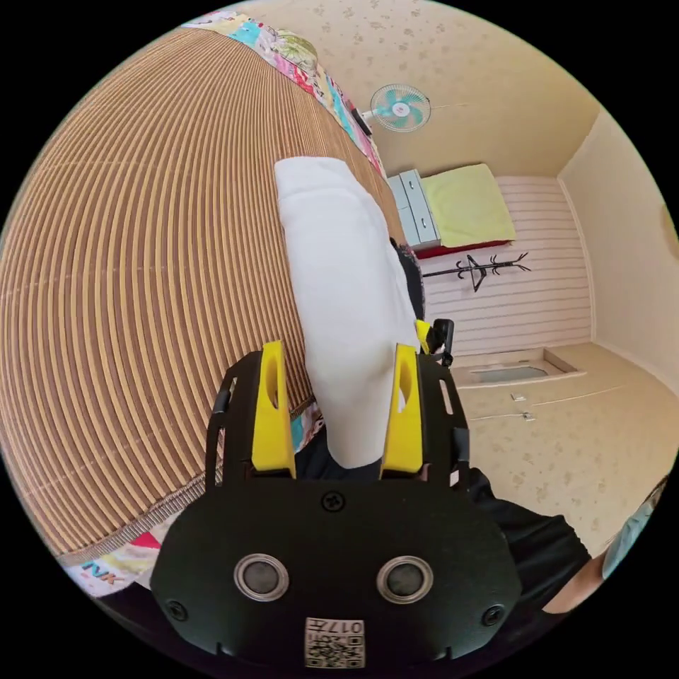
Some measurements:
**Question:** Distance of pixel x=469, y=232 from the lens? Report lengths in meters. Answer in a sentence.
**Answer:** Pixel x=469, y=232 appears at a camera distance of 1.678 meters.

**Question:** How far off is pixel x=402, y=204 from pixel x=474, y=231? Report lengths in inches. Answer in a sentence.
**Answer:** A straight line from pixel x=474, y=231 to pixel x=402, y=204 would be 33.3 inches long.

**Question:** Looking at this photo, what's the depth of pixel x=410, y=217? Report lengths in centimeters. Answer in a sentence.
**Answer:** In this image, the depth of pixel x=410, y=217 is roughly 175.4 centimeters.

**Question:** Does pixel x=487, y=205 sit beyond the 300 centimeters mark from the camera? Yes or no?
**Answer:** no

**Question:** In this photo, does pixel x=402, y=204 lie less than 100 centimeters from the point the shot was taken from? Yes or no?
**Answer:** no

